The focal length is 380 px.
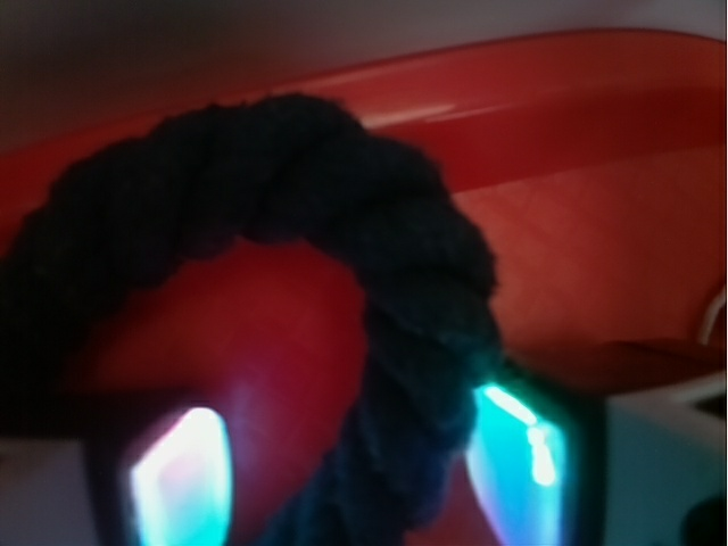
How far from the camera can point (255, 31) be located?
0.221ft

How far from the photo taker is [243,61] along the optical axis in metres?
0.067

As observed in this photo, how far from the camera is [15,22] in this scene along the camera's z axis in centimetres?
6.5

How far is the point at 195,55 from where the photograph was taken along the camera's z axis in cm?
6.7

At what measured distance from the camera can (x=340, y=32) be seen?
68 millimetres

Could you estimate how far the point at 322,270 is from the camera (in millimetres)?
66

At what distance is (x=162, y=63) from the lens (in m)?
0.067
